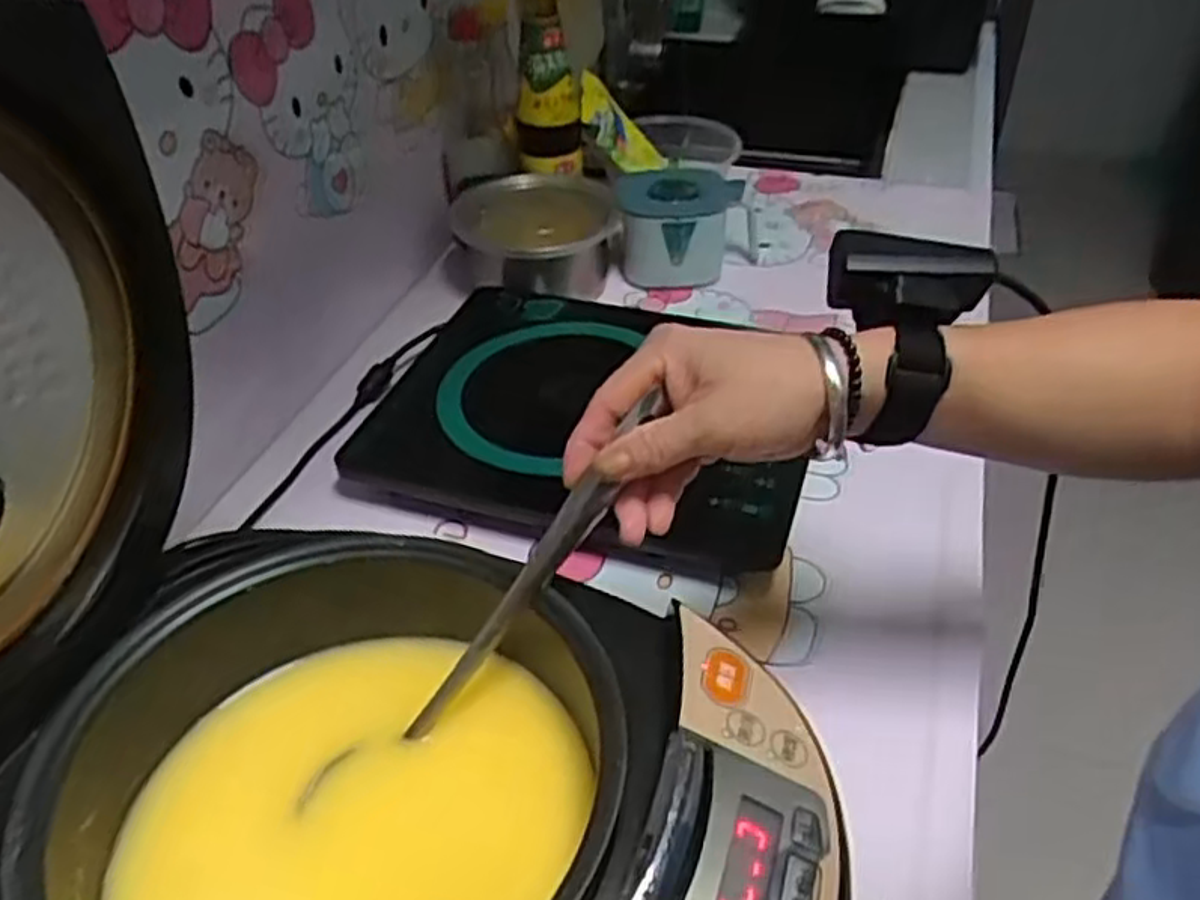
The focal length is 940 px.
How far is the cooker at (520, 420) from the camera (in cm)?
77.7
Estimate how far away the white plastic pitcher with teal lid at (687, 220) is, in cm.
97.3
